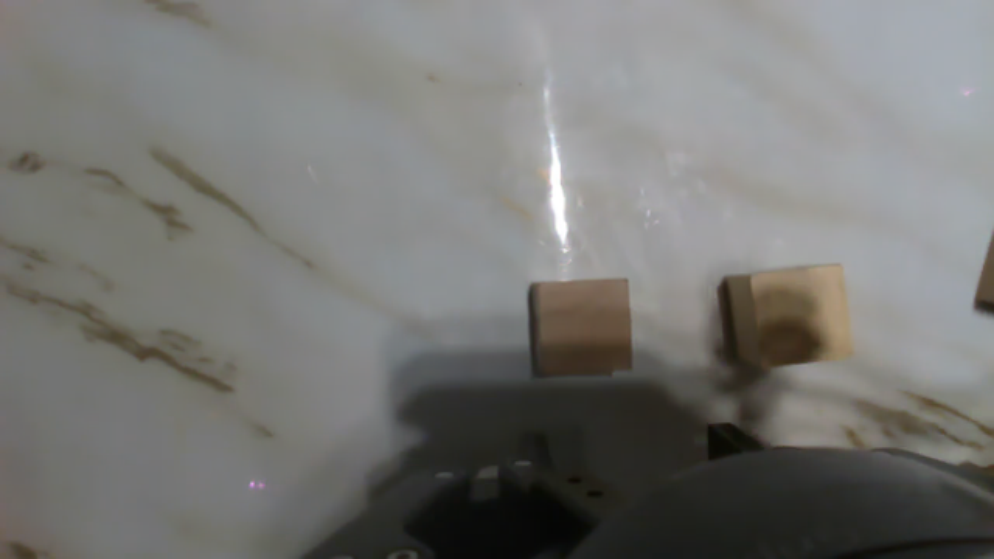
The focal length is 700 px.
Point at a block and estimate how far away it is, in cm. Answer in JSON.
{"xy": [581, 311], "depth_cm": 22.2}
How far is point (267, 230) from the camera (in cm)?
25.4
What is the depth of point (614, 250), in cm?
25.3
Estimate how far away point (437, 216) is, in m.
0.253
